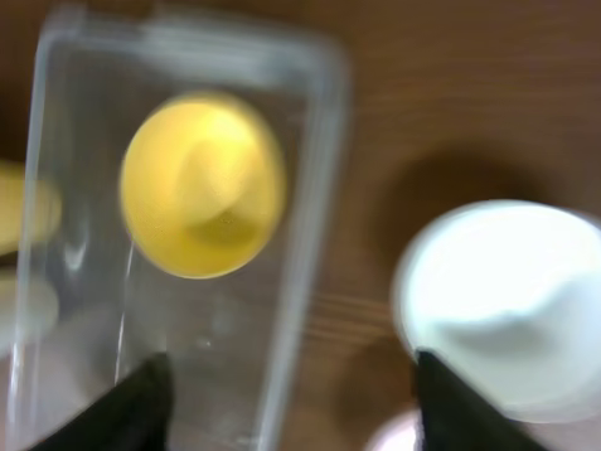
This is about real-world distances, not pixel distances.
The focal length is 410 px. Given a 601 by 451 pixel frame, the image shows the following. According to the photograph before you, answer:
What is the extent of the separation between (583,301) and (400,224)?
0.412 feet

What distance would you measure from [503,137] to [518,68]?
0.04 meters

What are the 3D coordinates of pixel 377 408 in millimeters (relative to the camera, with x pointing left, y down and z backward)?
(-58, 140, -315)

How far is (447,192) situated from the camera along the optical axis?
0.29 m

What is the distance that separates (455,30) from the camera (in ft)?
0.92

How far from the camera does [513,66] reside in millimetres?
273

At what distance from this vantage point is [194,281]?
34.8cm

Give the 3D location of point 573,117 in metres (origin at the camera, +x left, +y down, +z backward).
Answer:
(-0.175, -0.069, -0.267)

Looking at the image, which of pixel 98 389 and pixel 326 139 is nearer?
pixel 326 139

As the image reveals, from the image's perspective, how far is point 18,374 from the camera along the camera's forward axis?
1.308 feet

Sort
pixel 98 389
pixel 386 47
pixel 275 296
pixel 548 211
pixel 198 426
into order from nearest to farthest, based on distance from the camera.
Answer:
pixel 548 211 → pixel 386 47 → pixel 275 296 → pixel 198 426 → pixel 98 389

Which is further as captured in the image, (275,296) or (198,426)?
(198,426)

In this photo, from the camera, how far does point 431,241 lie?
0.29m

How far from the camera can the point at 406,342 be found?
1.000 feet

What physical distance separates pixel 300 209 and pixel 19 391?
0.36m

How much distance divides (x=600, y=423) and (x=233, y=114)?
33.5 centimetres

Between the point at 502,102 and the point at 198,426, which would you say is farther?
the point at 198,426

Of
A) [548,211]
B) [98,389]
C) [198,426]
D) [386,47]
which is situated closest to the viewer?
[548,211]

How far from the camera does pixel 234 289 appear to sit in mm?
338

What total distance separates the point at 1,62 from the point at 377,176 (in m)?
0.38

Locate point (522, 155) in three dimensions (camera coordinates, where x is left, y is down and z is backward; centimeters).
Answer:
(-14.7, -4.6, -27.6)

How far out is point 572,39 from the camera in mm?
263

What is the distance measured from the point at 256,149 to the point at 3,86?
28.1cm
